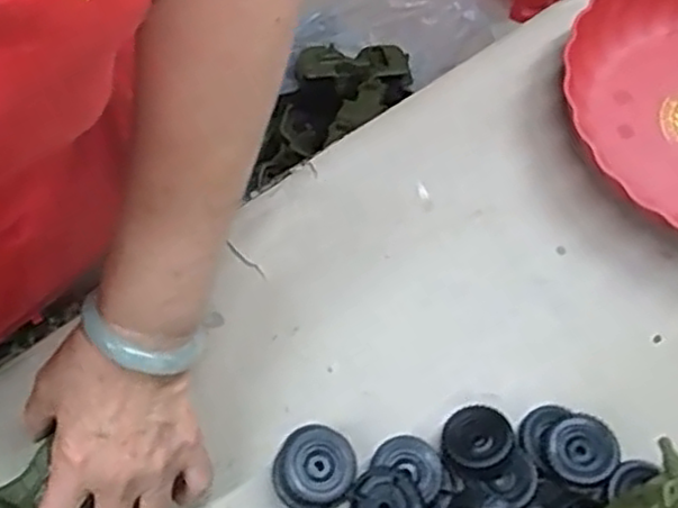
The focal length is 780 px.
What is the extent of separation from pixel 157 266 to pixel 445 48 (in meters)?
1.070

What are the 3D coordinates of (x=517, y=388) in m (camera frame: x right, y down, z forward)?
(0.121, 0.090, 0.543)

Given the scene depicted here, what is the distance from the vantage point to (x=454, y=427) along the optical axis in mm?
509

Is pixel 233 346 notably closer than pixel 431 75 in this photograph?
Yes

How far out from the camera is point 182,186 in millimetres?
363

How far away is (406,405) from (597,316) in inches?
6.05

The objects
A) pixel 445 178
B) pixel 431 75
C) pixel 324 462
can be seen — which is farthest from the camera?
pixel 431 75

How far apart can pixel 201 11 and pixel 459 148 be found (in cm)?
31.5

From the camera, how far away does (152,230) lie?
0.372 metres

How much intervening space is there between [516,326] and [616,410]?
0.083m

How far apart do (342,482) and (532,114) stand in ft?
1.039

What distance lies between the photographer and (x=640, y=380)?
0.547 meters

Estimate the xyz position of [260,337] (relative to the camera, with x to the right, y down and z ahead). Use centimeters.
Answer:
(-5.5, 5.7, 53.9)

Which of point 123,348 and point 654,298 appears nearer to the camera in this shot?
point 123,348

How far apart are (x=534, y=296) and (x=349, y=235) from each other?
0.458ft

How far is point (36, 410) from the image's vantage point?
17.08 inches

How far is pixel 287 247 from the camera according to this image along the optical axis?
1.848 ft

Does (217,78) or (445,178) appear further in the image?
(445,178)

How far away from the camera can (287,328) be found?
543 millimetres

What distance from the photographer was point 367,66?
123.3cm

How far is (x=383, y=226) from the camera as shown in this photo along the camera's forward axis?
0.578 meters

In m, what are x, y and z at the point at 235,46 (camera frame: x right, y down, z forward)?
(-0.046, -0.093, 0.338)

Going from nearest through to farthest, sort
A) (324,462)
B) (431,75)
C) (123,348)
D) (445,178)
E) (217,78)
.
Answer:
1. (217,78)
2. (123,348)
3. (324,462)
4. (445,178)
5. (431,75)
